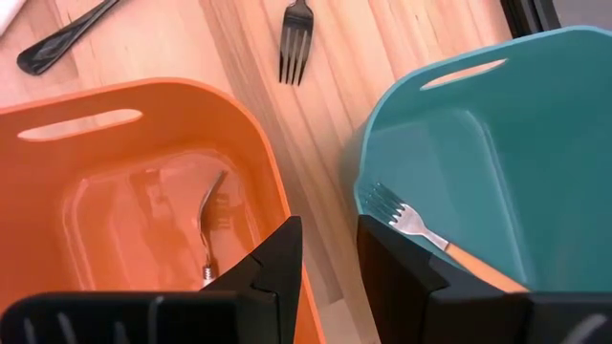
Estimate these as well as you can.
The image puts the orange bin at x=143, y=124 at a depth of 19.0 cm.
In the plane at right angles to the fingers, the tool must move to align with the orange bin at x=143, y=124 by 10.9 cm left and 1.7 cm up.
